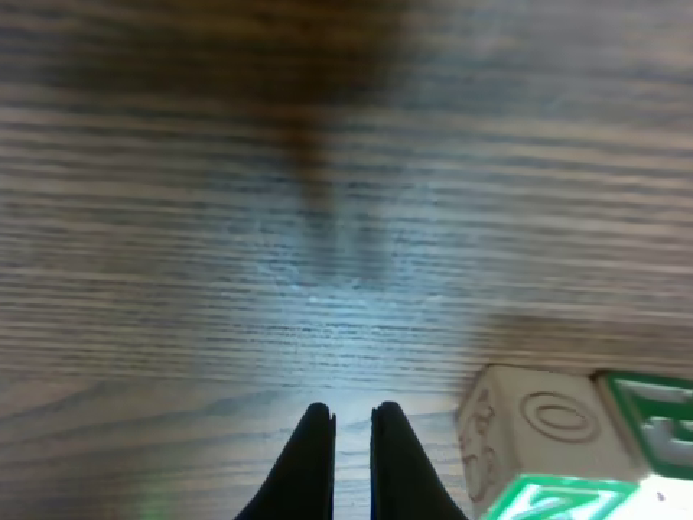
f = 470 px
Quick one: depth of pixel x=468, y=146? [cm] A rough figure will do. 9
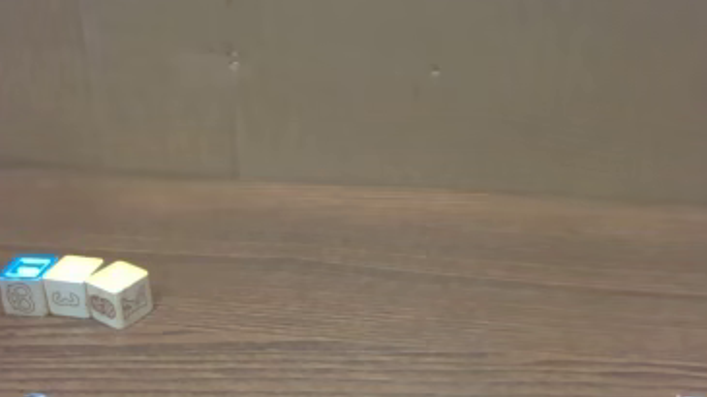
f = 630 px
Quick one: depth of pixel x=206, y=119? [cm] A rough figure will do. 63
